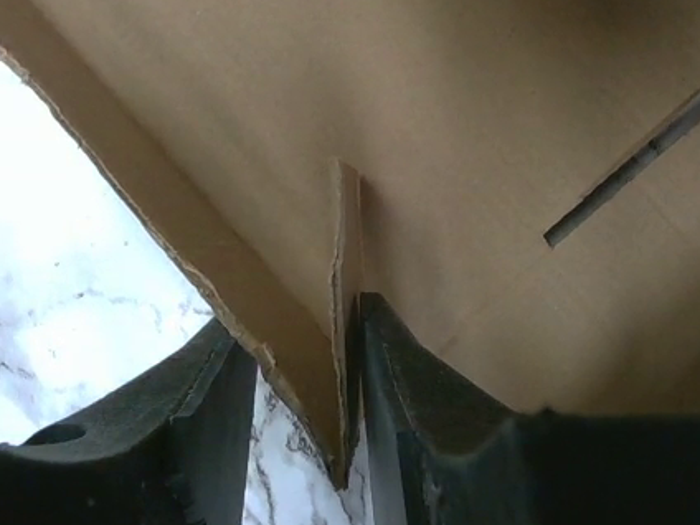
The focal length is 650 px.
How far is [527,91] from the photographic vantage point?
15.9 cm

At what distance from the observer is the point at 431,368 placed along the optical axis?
0.324ft

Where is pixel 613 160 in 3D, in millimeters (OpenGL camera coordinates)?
(64, 25, -158)

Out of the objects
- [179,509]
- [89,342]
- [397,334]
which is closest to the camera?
[179,509]

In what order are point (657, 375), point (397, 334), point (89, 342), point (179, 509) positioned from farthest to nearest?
1. point (89, 342)
2. point (657, 375)
3. point (397, 334)
4. point (179, 509)

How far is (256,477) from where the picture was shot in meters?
0.185

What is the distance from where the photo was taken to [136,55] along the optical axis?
168mm

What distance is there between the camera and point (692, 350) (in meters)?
0.160

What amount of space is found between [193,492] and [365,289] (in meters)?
0.088

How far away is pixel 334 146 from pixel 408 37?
3.3 cm

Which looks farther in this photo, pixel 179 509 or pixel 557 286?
pixel 557 286

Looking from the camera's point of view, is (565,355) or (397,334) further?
(565,355)

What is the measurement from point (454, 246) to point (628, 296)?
1.72 inches

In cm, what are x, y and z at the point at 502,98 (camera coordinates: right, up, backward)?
(3.8, 4.1, -16.0)

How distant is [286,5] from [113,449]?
131mm

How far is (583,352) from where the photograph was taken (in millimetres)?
162

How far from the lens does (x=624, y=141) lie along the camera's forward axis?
157mm

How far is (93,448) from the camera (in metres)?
0.066

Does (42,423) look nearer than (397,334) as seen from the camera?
No

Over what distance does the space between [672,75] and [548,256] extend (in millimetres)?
53

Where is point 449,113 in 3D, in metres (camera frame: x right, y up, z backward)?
(0.025, 0.038, -0.161)

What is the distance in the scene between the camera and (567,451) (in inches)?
1.30
